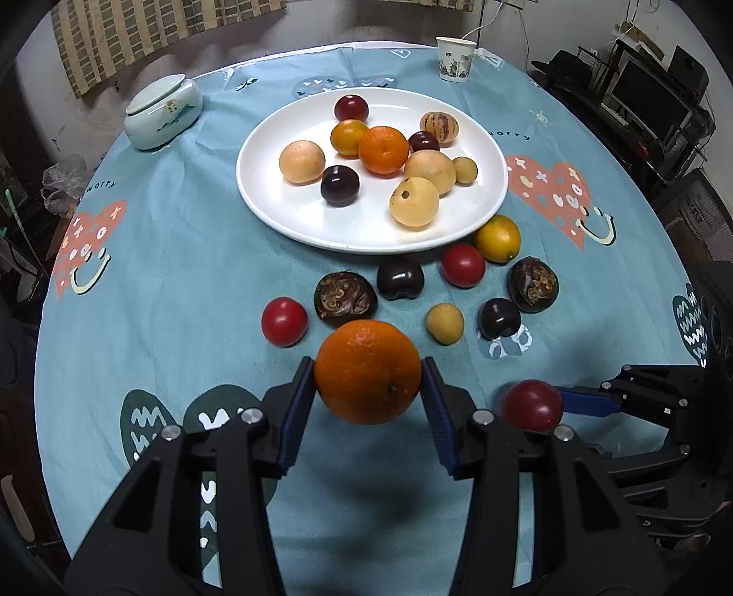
Looking through the camera, the surface at column 546, row 188 is about 258 millimetres away.
Looking at the surface at column 453, row 352 and the surface at column 363, row 391, what sits nearer the lens is the surface at column 363, row 391.
In this image, the depth of the surface at column 487, row 254 is roughly 204 millimetres.
The surface at column 209, row 487 sits 132 millimetres from the camera.
The distance of the surface at column 444, row 144 from the surface at column 546, row 188 is about 128 millimetres.
